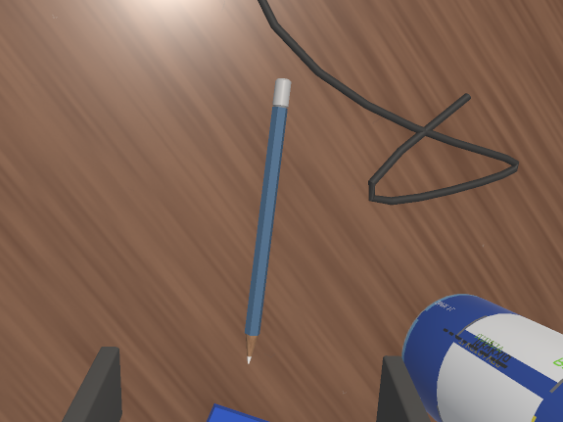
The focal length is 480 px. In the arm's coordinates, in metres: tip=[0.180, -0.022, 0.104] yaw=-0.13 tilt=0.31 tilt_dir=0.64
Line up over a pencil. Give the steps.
Pencil: at (266, 213)
Going straight down, the gripper lands at: (205, 281)
Offset right in the image ≈ 0.027 m
Offset up in the image ≈ 0.034 m
Image right, in the arm's axes = (cos(yaw), sin(yaw)) = (cos(-0.13), sin(-0.13)) = (0.992, -0.130)
Image up, in the arm's axes = (-sin(yaw), cos(yaw)) = (0.130, 0.992)
Move = offset right × image right + offset up × image up = 0.027 × (0.992, -0.130) + 0.034 × (0.130, 0.992) = (0.031, 0.030) m
Goal = tip + move = (0.180, -0.022) + (0.031, 0.030) = (0.211, 0.008) m
Distance to move = √(0.031² + 0.030²) = 0.043 m
Already lined up (within 0.02 m)? 0.043 ≥ 0.02, so no
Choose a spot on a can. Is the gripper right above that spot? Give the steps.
Can: at (502, 370)
Going straight down, the gripper lands at: (205, 281)
Offset right in the image ≈ 0.111 m
Offset up in the image ≈ -0.020 m
Image right, in the arm's axes = (cos(yaw), sin(yaw)) = (cos(-0.13), sin(-0.13)) = (0.992, -0.130)
Image up, in the arm's axes = (-sin(yaw), cos(yaw)) = (0.130, 0.992)
Move = offset right × image right + offset up × image up = 0.111 × (0.992, -0.130) + (-0.020) × (0.130, 0.992) = (0.108, -0.034) m
Goal = tip + move = (0.180, -0.022) + (0.108, -0.034) = (0.288, -0.056) m
Distance to move = √(0.108² + (-0.034)²) = 0.113 m
Lined up (within 0.02 m)? 0.113 ≥ 0.02, so no
